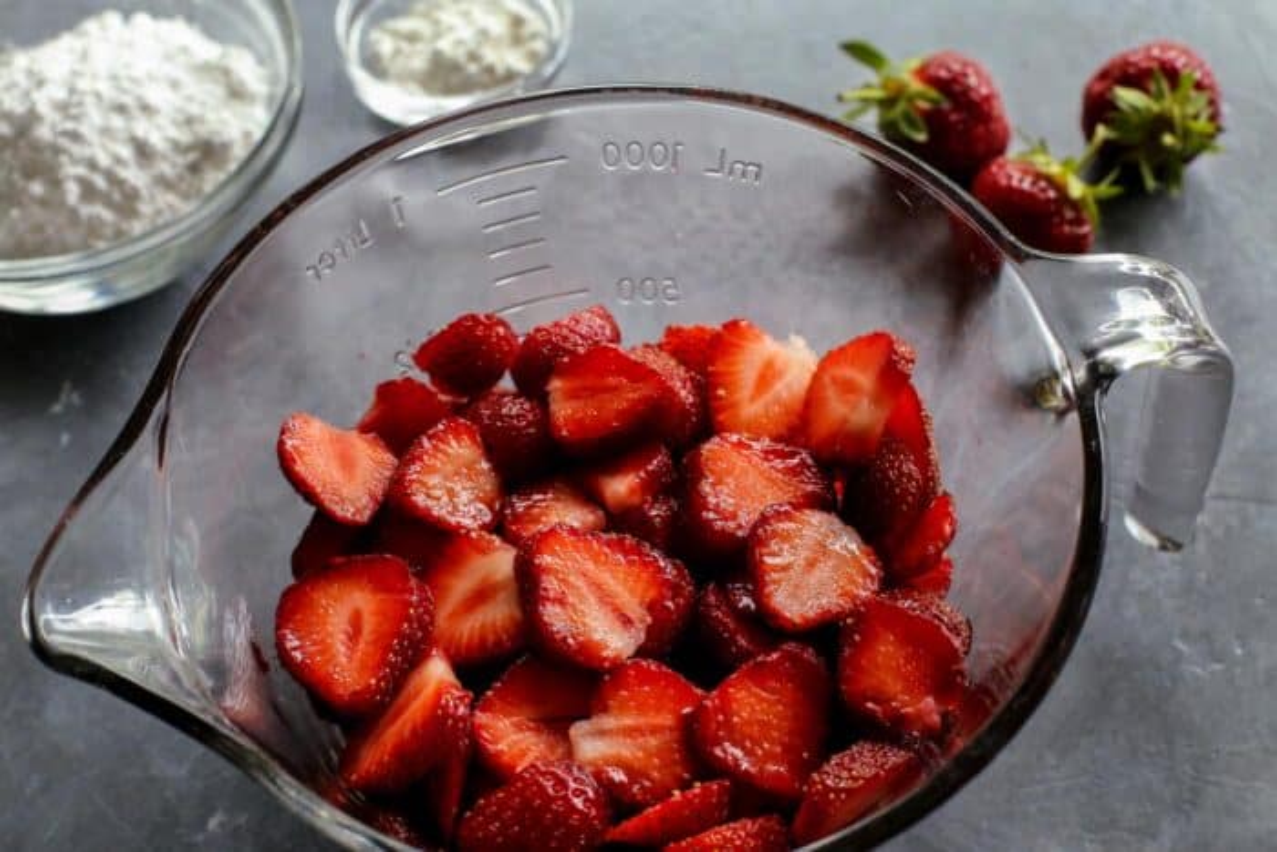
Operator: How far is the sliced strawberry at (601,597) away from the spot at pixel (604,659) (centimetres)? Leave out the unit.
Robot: 1.3
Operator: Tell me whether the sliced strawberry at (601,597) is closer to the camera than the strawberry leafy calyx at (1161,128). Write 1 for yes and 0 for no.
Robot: 1
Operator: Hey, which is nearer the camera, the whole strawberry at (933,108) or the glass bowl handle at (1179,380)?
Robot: glass bowl handle
